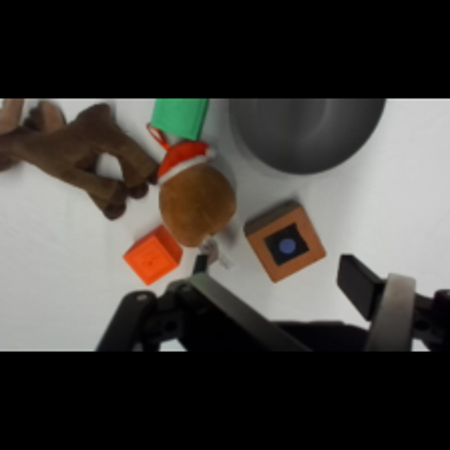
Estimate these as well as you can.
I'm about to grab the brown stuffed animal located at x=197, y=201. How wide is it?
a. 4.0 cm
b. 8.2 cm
b

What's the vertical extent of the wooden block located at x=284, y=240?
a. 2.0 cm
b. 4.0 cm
b

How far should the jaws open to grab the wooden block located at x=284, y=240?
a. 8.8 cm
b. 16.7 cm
a

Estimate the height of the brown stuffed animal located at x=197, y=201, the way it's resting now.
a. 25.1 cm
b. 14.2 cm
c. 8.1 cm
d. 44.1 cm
c

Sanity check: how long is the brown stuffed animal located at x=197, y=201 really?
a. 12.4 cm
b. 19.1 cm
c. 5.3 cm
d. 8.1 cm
a

